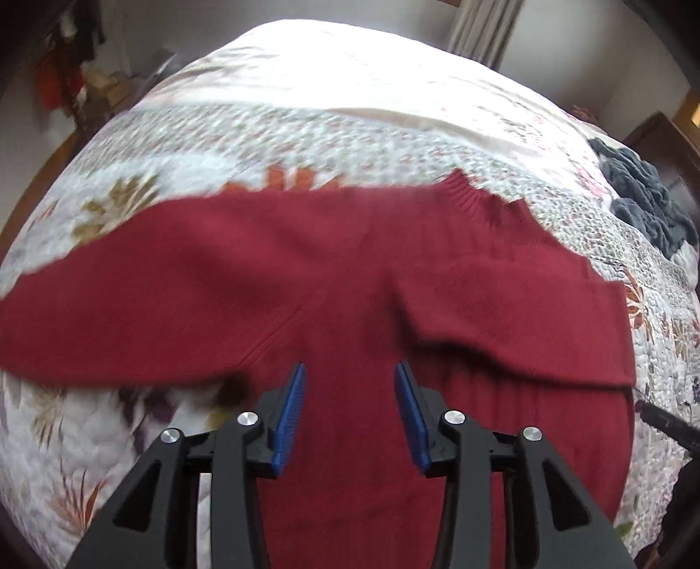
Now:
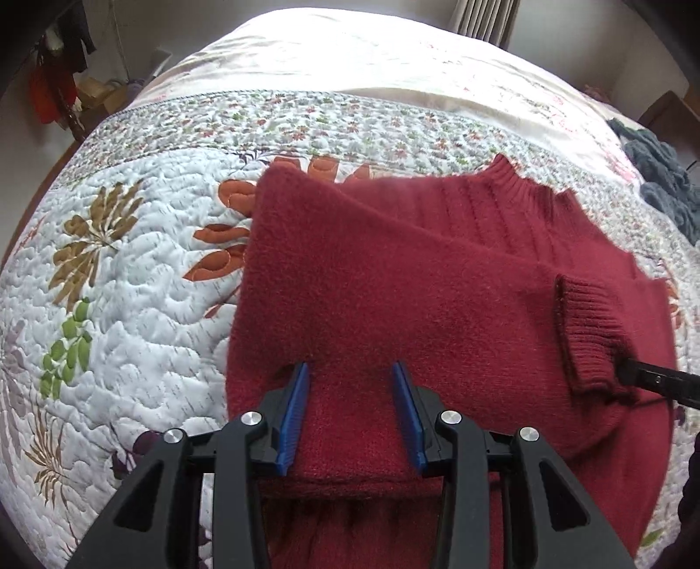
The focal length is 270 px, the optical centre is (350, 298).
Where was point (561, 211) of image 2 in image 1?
[509, 218]
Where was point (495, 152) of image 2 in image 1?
[453, 167]
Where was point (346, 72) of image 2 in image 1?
[335, 90]
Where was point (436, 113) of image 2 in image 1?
[409, 131]
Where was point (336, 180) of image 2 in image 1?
[312, 188]
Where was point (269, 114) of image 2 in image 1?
[265, 129]
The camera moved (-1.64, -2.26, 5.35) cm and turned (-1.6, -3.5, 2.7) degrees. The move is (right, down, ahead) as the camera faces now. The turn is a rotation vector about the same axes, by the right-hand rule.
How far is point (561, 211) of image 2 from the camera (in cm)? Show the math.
Match in image 1: (509, 218)
Lens distortion: too large to triangulate
Estimated depth ≈ 20.6 cm
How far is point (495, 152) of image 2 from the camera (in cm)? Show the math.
Match in image 1: (453, 167)
Lens distortion: too large to triangulate
Estimated depth ≈ 24.8 cm
